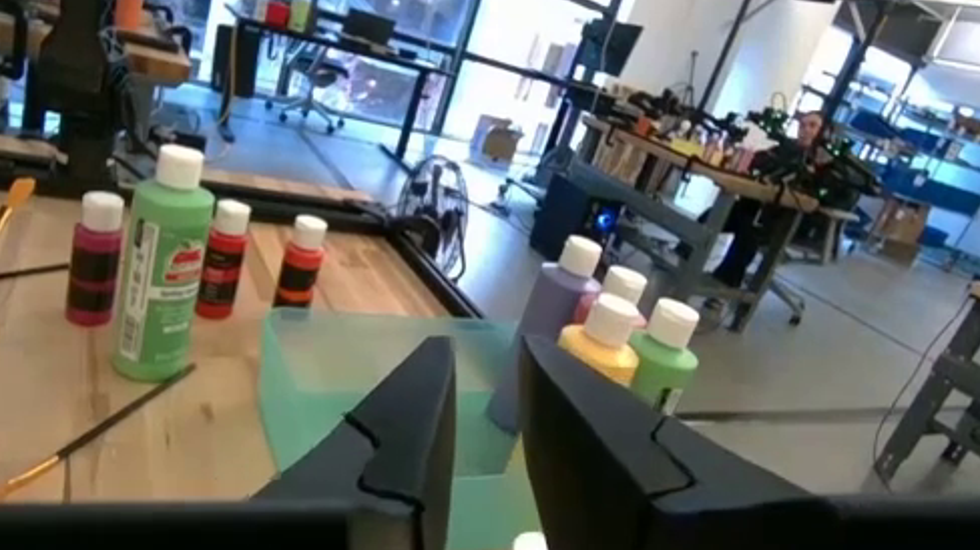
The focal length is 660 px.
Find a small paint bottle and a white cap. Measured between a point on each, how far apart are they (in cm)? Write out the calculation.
Small paint bottle: pixel (225, 251), depth ~ 53.6 cm
White cap: pixel (671, 326), depth ~ 40.7 cm
Gap in the image plane ~ 32.4 cm
Depth gap = 53.6 - 40.7 = 12.9 cm
Distance = sqrt(gap in the image plane**2 + depth gap**2) = sqrt(32.4**2 + 12.9**2) = 34.9 cm
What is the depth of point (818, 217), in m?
3.658
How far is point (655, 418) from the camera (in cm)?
7.6
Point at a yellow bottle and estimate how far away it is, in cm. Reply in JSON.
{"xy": [595, 342], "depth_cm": 38.7}
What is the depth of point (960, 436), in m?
2.614
